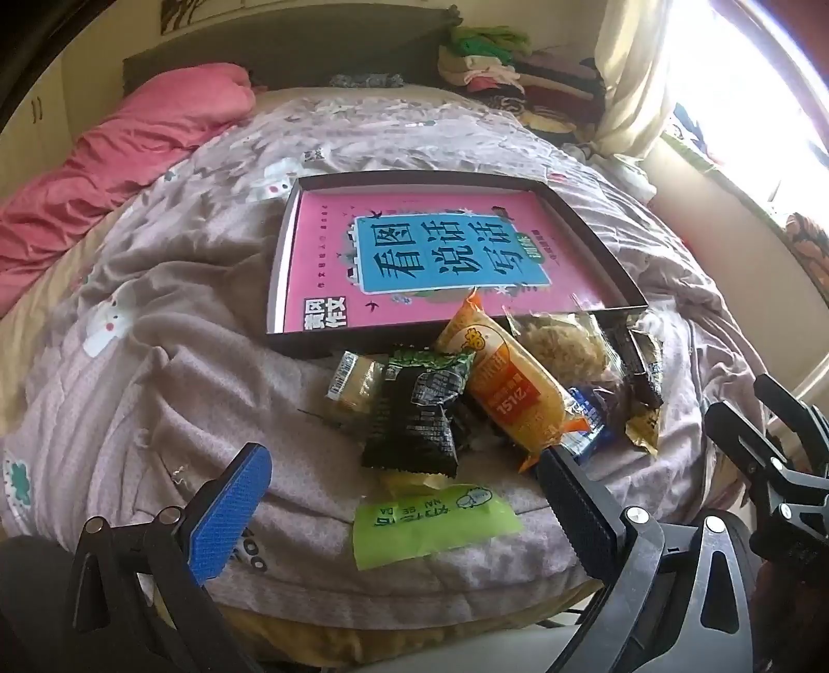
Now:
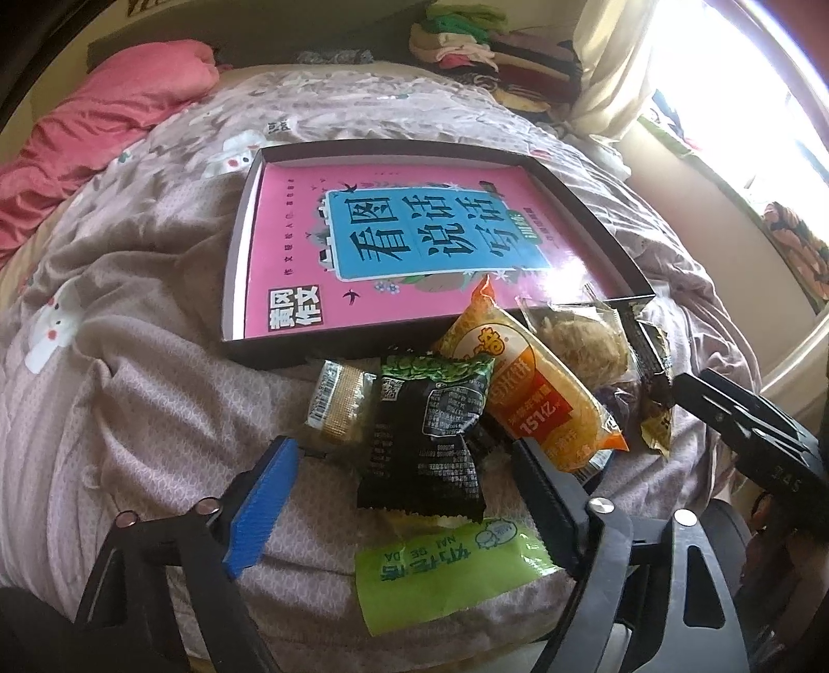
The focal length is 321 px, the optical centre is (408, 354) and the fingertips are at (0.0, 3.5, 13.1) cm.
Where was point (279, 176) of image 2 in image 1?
[314, 203]
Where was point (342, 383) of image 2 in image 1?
[357, 368]
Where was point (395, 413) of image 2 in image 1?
[393, 389]
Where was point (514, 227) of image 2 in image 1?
[520, 248]
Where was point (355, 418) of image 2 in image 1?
[365, 394]
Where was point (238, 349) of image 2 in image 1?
[277, 342]
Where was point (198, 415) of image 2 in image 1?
[242, 389]
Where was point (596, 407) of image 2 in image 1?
[561, 393]
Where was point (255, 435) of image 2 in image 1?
[287, 406]
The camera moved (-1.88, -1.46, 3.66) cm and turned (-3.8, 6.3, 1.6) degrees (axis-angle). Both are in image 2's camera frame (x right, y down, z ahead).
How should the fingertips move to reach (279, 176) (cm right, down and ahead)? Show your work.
In image 1: (314, 203)
Lens distortion: too large to triangulate
Depth ≈ 24.2 cm
Right of the camera ≈ -11.7 cm
Down from the camera ≈ -16.2 cm
From the fingertips = (right, down, depth) − fingertips = (-11.7, -16.2, 24.2) − (0.0, 3.5, 13.1) = (-11.7, -19.7, 11.1) cm
Would closing now pinch that exact spot? no
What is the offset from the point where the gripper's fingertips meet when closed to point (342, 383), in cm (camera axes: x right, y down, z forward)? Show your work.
In image 1: (357, 368)
Lens distortion: small
Without the rotation = (357, 368) rotated by (3.8, -6.3, -1.6) degrees = (320, 349)
Disparity in y = 349 − 383 = -34 px
Pixels from centre = 349 − 354 = -5 px
Depth = (focal length × move down − pixels from centre × move ahead) / disparity = (321 × (-1.46) − (-5) × 3.66) / (-34) = (-468.66 − (-18.3)) / (-34) = -450.36 / (-34) = 13.2 cm
Right of the camera = (x − centre x) × depth / focal length = (342 − 408) × 13.2 / 321 = -2.7 cm
Down from the camera = (y − centre y) × depth / focal length = (383 − 354) × 13.2 / 321 = 1.2 cm
From the fingertips = (right, down, depth) − fingertips = (-2.7, 1.2, 13.2) − (0.0, 3.5, 13.1) = (-2.7, -2.3, 0.1) cm
Would closing now pinch that exact spot? no
